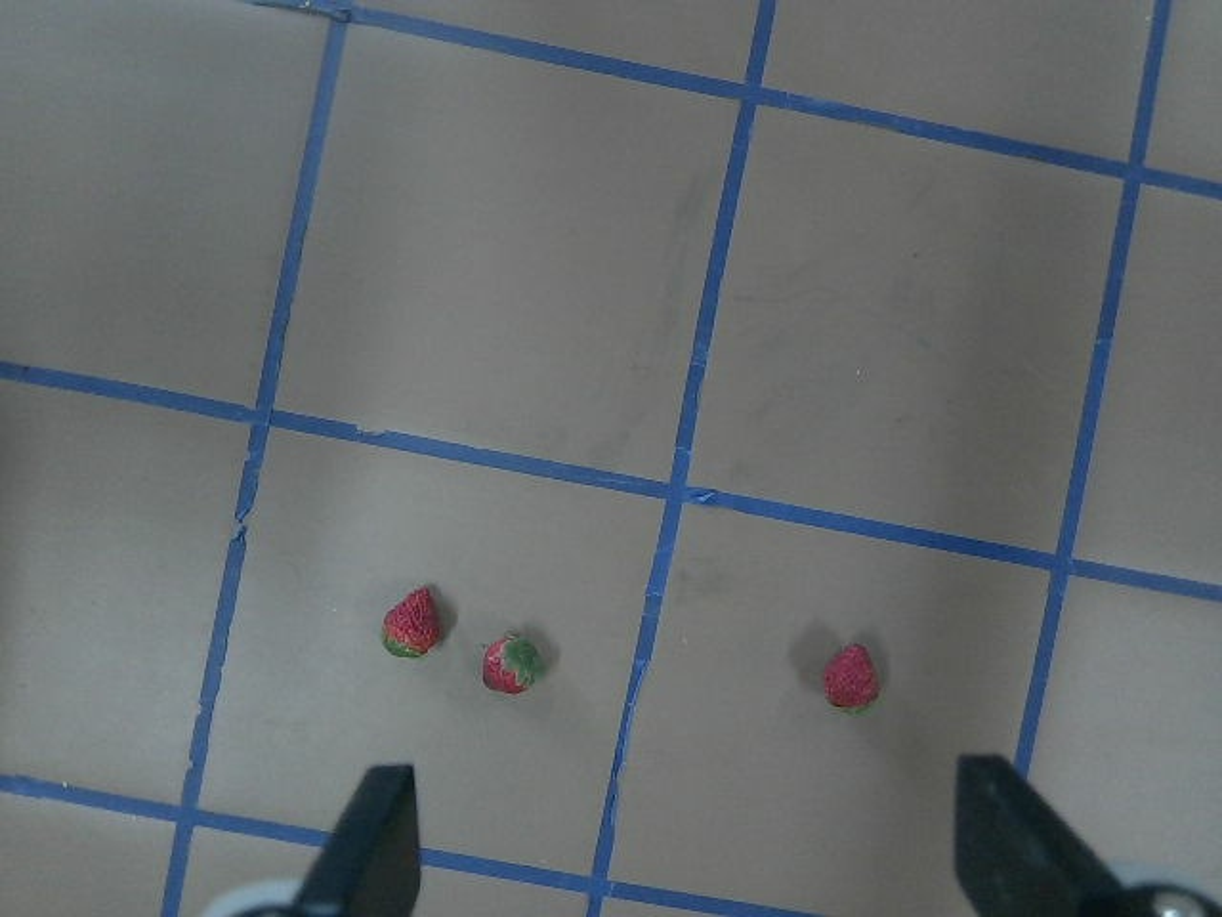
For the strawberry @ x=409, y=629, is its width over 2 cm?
yes
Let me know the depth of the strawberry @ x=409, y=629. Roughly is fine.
approximately 50 cm
